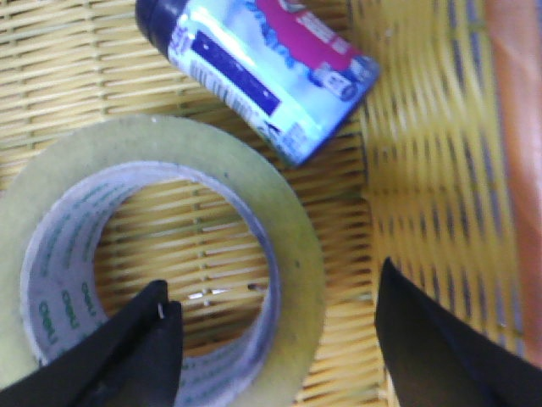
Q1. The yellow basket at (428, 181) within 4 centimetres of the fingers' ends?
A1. nope

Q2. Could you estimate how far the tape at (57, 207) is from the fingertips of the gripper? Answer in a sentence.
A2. Measured at the fingertips, my distance to the tape at (57, 207) is 77 millimetres.

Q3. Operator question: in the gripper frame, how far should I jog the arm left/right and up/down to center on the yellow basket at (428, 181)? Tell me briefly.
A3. It's 54 millimetres to the right and 22 millimetres up.

